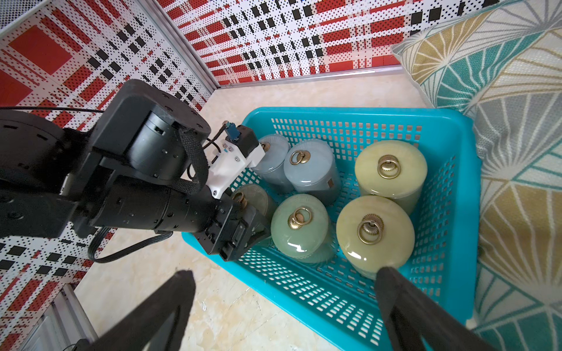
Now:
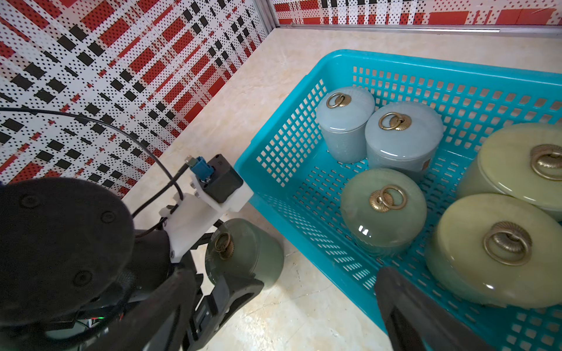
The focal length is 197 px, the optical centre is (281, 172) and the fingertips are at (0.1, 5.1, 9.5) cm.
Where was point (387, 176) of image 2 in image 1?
[298, 200]
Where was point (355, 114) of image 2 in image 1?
[276, 155]
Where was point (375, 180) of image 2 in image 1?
[290, 205]
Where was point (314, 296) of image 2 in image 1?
[273, 320]
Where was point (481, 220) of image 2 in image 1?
[356, 217]
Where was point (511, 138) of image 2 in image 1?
[367, 155]
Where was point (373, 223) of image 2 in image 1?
[296, 240]
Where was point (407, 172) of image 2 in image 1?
[318, 192]
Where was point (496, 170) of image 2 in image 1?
[363, 179]
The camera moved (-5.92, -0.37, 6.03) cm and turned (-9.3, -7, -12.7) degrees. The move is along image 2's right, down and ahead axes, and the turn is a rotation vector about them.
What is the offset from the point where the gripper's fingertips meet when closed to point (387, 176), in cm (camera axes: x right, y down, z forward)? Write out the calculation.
Same point in image 1: (298, 200)
Lens distortion: small
With the camera's turn undone = (298, 200) rotated by (9.3, 7, 12.7) degrees = (319, 174)
Parallax in x = 319 - 387 = -68 px
Pixels from centre = 319 - 281 = 38 px
Depth = (focal length * move right - pixels from centre * move ahead) / parallax = (197 * (-5.92) - 38 * 6.03) / (-68) = (-1166.24 - 229.14) / (-68) = -1395.38 / (-68) = 20.5 cm
Right of the camera = (x - centre x) * depth / focal length = (387 - 281) * 20.5 / 197 = 11.0 cm
Down from the camera = (y - centre y) * depth / focal length = (176 - 172) * 20.5 / 197 = 0.4 cm
From the fingertips = (right, down, depth) - fingertips = (11.0, 0.4, 20.5) - (0.1, 5.1, 9.5) = (10.9, -4.7, 11.0) cm
Between the fingers? no
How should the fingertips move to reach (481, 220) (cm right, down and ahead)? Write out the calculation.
Same point in image 1: (356, 217)
Lens distortion: small
With the camera's turn undone = (356, 217) rotated by (9.3, 7, 12.7) degrees = (373, 204)
Parallax in x = 373 - 481 = -108 px
Pixels from centre = 373 - 281 = 92 px
Depth = (focal length * move right - pixels from centre * move ahead) / parallax = (197 * (-5.92) - 92 * 6.03) / (-108) = (-1166.24 - 554.76) / (-108) = -1721 / (-108) = 15.9 cm
Right of the camera: about 16.2 cm
Down from the camera: about 3.6 cm
From the fingertips = (right, down, depth) - fingertips = (16.2, 3.6, 15.9) - (0.1, 5.1, 9.5) = (16.1, -1.5, 6.4) cm
Between the fingers? no
